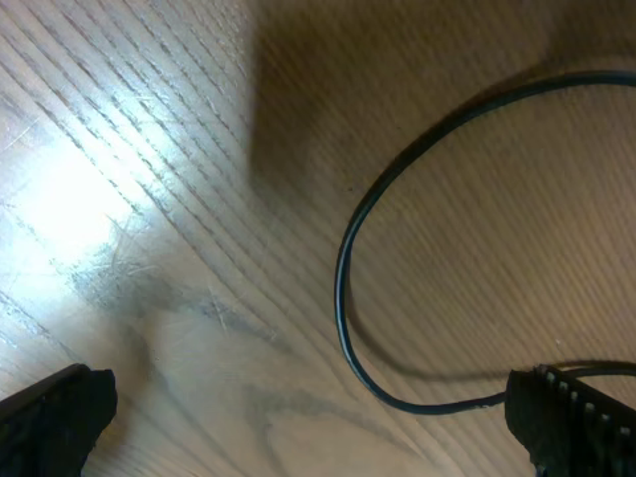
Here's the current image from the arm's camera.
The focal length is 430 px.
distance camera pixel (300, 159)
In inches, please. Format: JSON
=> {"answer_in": 6.4}
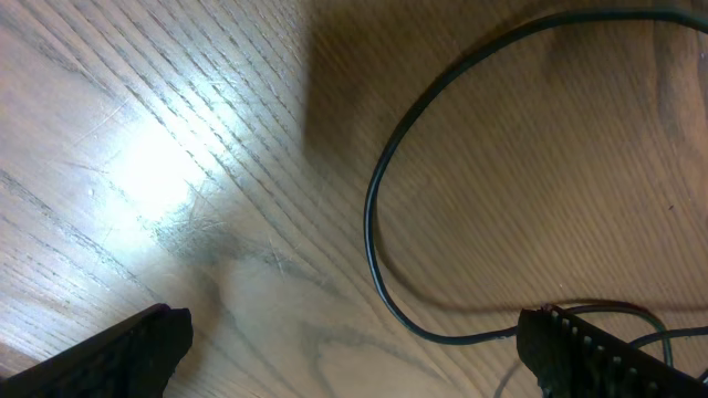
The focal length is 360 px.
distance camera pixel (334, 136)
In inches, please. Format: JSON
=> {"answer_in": 6.5}
